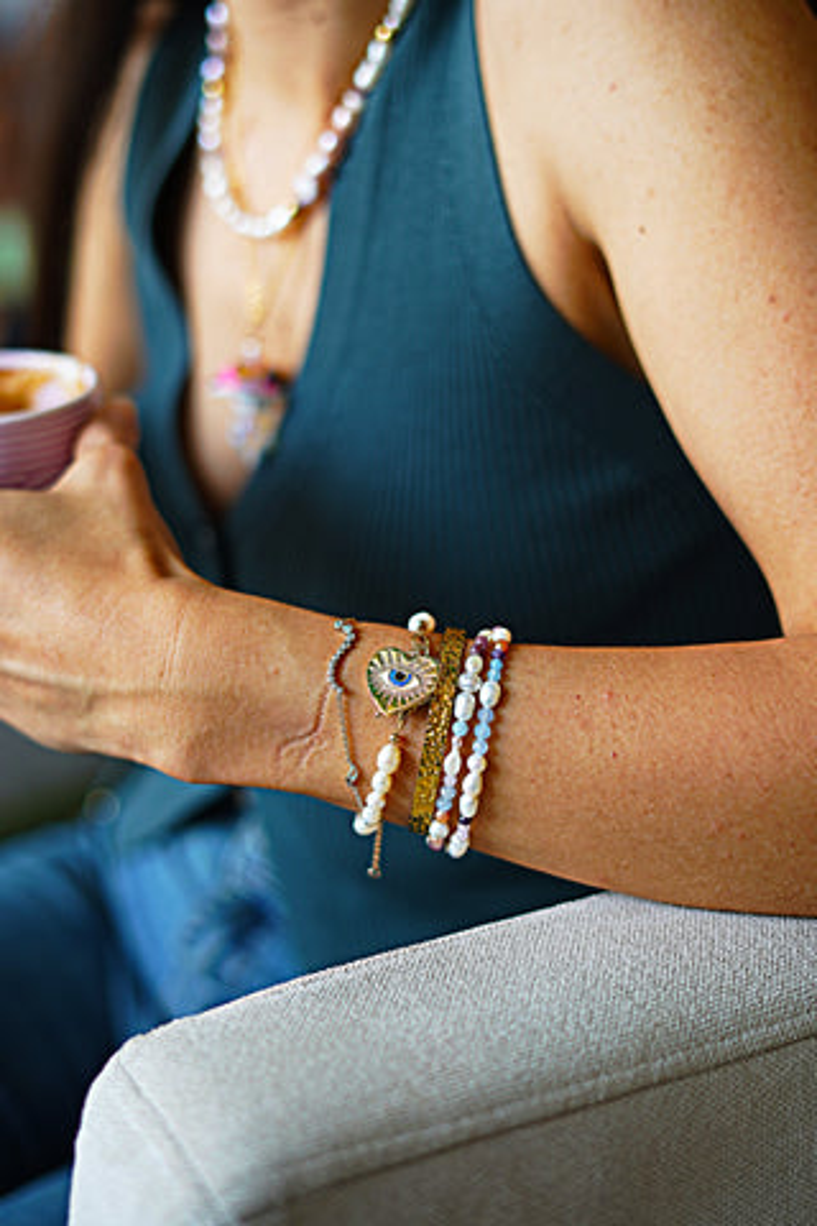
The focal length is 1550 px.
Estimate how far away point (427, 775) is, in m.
0.406
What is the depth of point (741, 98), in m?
0.402
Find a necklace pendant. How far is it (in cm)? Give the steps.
Pixel: (251, 407)
Endpoints: (246, 361), (256, 463)
Apparent size = sqrt((256 - 246)^2 + (463 - 361)^2) = 102 px
Real size ≈ 3.8 cm
Depth = focal length * real size / apparent size = 1550 * 3.8 / 102 = 57.7 cm
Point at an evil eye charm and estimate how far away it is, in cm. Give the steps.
Pixel: (399, 680)
Endpoints: (368, 685), (437, 673)
Apparent size = sqrt((437 - 368)^2 + (685 - 673)^2) = 70 px
Real size ≈ 1.8 cm
Depth = focal length * real size / apparent size = 1550 * 1.8 / 70 = 39.9 cm
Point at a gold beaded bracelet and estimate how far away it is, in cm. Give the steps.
Pixel: (437, 731)
Endpoints: (417, 833), (455, 632)
Apparent size = sqrt((455 - 417)^2 + (833 - 632)^2) = 205 px
Real size ≈ 5.4 cm
Depth = focal length * real size / apparent size = 1550 * 5.4 / 205 = 40.8 cm
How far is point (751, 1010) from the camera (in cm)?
36.4
